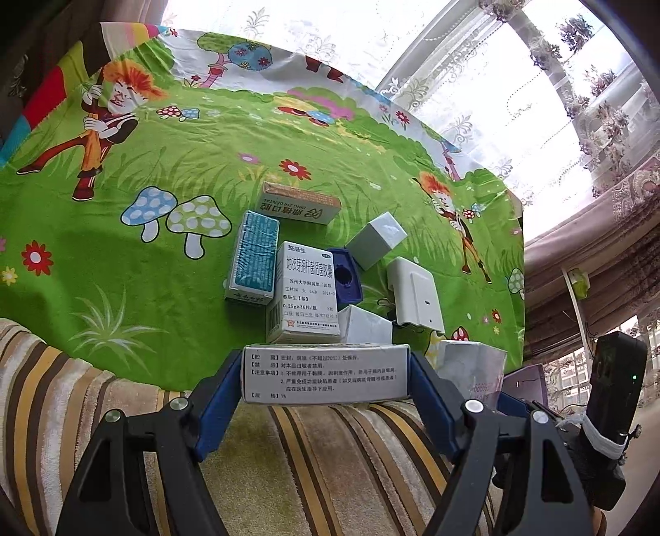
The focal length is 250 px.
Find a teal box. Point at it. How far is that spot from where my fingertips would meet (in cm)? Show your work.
Where the fingertips would meet: pixel (324, 351), depth ~ 13.1 cm
Teal box: pixel (251, 259), depth ~ 17.2 cm
Ahead = object depth - fingertip depth = 17.2 - 13.1 = 4.1 cm
Right of the fingertips ~ -5.1 cm
Down from the fingertips ~ -5.2 cm
Distance = sqrt(ahead**2 + right**2 + down**2) = sqrt(4.1**2 + (-5.1)**2 + (-5.2)**2) = 8.4 cm
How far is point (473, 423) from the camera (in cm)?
6.2
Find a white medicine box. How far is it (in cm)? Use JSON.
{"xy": [326, 372], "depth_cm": 9.9}
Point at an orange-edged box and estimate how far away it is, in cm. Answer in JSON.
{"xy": [299, 204], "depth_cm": 22.5}
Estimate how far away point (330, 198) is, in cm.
23.9
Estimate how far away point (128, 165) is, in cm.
17.9
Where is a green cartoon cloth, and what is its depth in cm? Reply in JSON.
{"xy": [165, 165], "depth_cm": 20.1}
